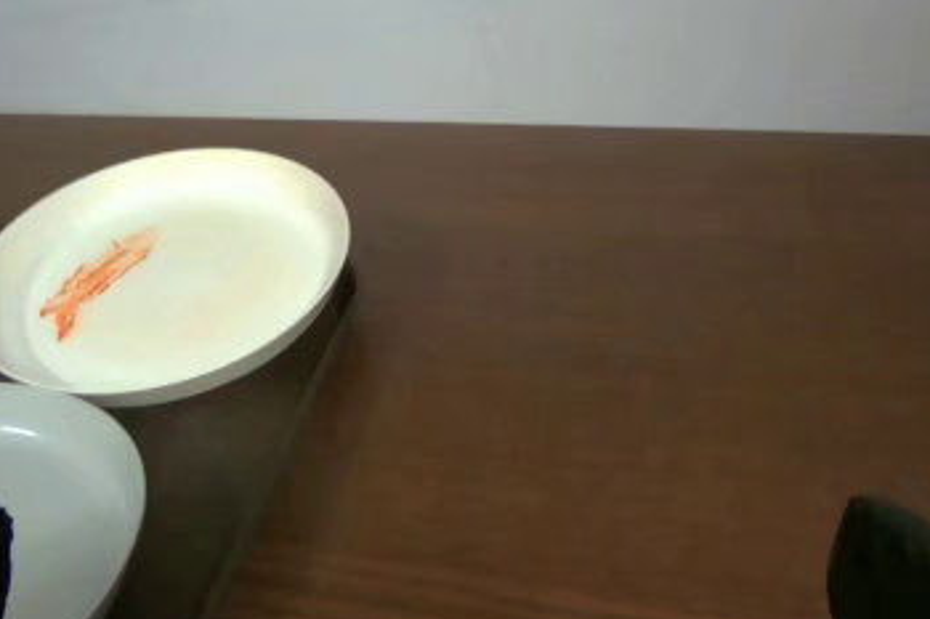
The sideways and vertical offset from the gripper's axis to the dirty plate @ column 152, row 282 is 0.137 m left and 0.143 m down.
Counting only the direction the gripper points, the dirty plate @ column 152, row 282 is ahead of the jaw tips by 0.315 m.
